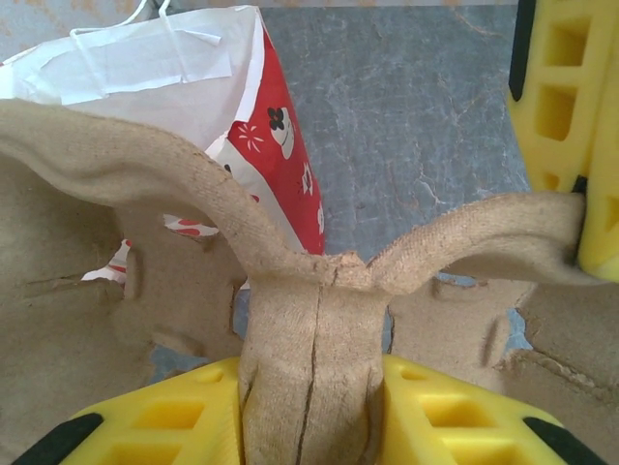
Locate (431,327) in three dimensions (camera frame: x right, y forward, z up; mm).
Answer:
(40, 119, -29)

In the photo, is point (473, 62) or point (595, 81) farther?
point (473, 62)

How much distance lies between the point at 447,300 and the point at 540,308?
30 mm

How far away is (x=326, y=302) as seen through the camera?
68mm

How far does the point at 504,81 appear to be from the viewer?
0.500m

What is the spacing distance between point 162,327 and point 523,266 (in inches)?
3.99

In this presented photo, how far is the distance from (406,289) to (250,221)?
1.18 inches

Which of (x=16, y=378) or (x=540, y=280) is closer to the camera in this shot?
(x=540, y=280)

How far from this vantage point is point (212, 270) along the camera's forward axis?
0.355 ft

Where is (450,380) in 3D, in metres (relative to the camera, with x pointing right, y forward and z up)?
(0.029, 0.076, -0.030)

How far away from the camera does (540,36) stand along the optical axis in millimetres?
77

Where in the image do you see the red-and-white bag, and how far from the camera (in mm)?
(276,155), 263 mm

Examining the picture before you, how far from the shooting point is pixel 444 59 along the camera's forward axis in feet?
1.754

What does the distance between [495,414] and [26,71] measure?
37.7 cm

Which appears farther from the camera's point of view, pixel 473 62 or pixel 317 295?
pixel 473 62

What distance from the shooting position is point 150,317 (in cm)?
11.9

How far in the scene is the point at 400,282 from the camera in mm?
66

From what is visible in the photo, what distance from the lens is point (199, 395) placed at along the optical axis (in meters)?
0.071
